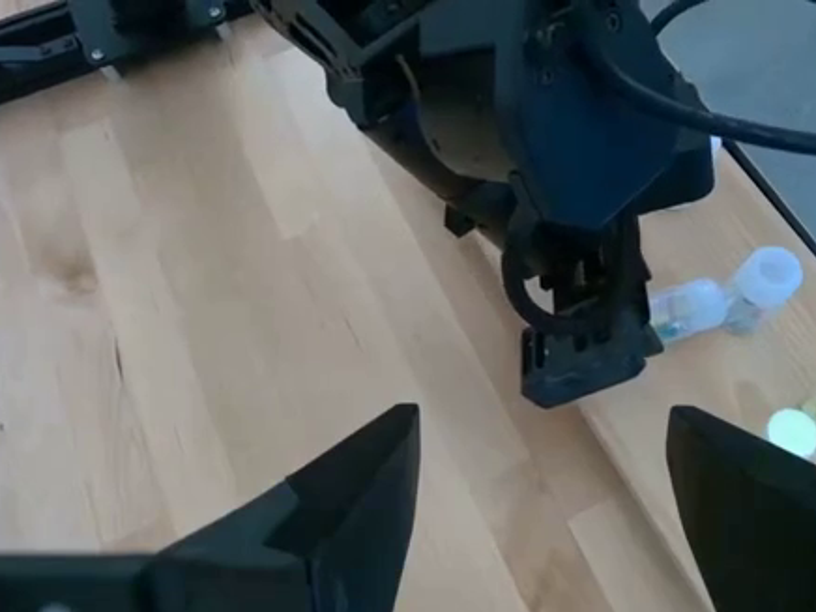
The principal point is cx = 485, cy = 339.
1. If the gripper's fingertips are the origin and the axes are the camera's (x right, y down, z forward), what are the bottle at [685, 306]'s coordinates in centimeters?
(12.0, -3.6, 27.1)
